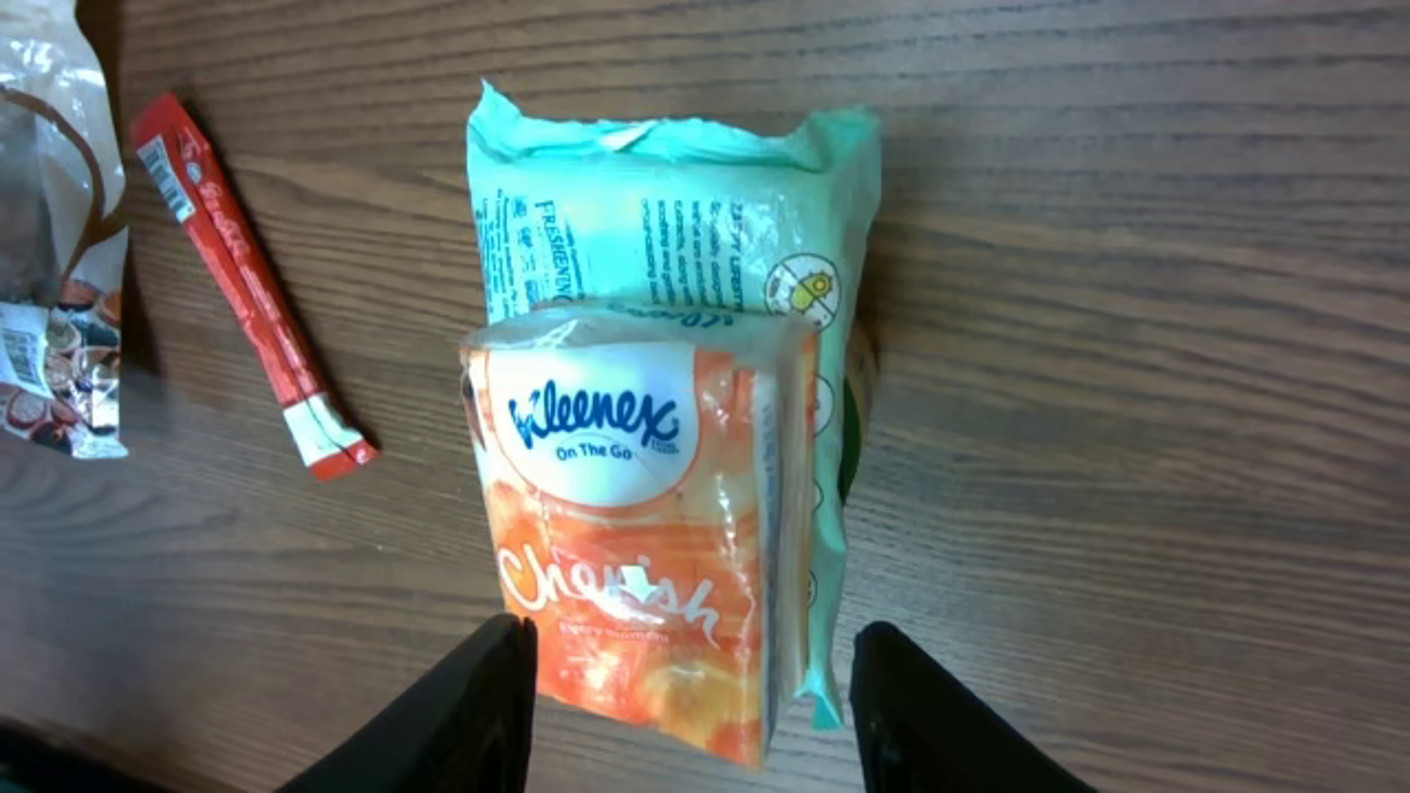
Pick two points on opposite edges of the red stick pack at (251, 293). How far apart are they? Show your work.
Physical span ≈ 15.8 cm
Endpoints: (149, 107), (349, 472)
Span in pixels = sqrt((349 - 149)^2 + (472 - 107)^2) = 416 px
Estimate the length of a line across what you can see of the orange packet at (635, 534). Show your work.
Physical span ≈ 5.3 cm
Endpoints: (491, 532), (806, 538)
Span in pixels = sqrt((806 - 491)^2 + (538 - 532)^2) = 315 px
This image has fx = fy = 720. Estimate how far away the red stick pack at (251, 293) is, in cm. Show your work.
Distance = focal length * physical span / span in pixels = 720 * 15.8 / 416 = 27.3 cm
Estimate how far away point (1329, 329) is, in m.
0.186
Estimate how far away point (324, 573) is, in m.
0.329
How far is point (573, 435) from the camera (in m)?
0.106
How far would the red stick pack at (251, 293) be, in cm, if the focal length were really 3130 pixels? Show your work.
Distance = focal length * physical span / span in pixels = 3130 * 15.8 / 416 = 118.9 cm
